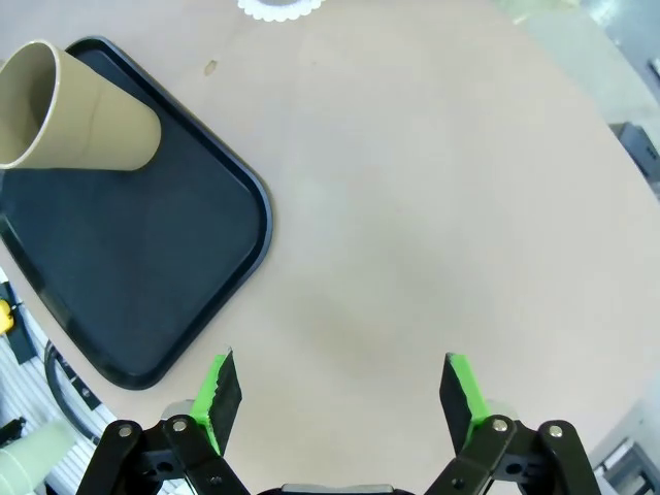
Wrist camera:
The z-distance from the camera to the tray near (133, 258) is 326 mm.
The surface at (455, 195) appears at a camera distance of 307 mm.
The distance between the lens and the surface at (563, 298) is 312 mm.
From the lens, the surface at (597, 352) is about 316 mm away.
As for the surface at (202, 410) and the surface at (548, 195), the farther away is the surface at (548, 195).
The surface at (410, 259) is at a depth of 315 mm.
